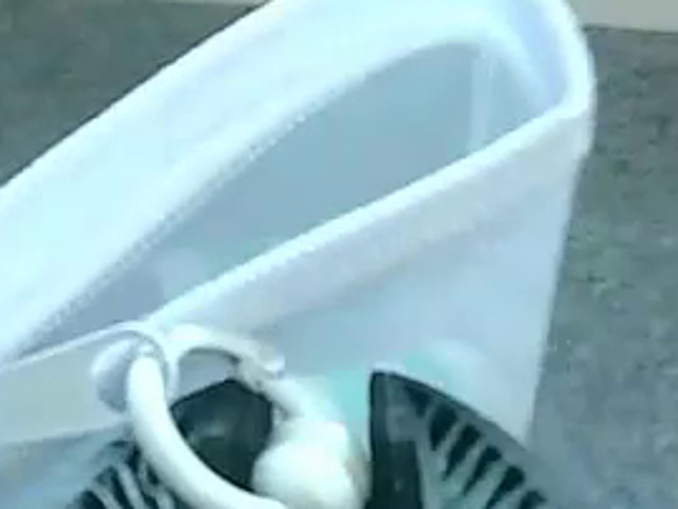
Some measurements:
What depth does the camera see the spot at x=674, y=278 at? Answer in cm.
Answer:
That's 39.9 cm.
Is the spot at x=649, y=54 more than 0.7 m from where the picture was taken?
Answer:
No
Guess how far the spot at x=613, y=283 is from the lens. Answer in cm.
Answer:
Around 39.8 cm.
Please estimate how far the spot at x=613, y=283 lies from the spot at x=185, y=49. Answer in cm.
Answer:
It's about 22.5 cm.
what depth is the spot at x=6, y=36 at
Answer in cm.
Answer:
Roughly 52.2 cm.
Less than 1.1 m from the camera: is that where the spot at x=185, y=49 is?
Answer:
Yes
